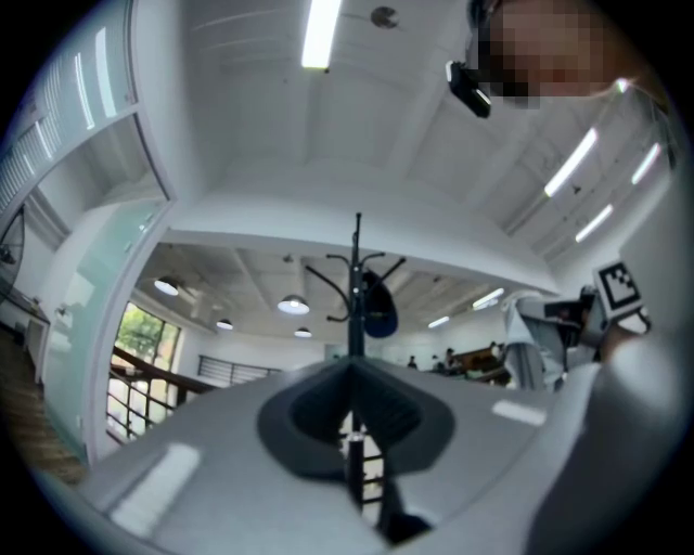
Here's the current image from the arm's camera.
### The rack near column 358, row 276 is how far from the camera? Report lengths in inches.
24.0 inches.

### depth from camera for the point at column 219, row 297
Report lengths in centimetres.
432.9 centimetres.

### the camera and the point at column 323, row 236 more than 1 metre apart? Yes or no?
Yes.

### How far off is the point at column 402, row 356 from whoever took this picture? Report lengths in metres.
6.280 metres.

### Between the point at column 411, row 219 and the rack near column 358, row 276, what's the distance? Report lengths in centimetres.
164.3 centimetres.

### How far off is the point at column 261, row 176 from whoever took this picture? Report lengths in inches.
67.7 inches.

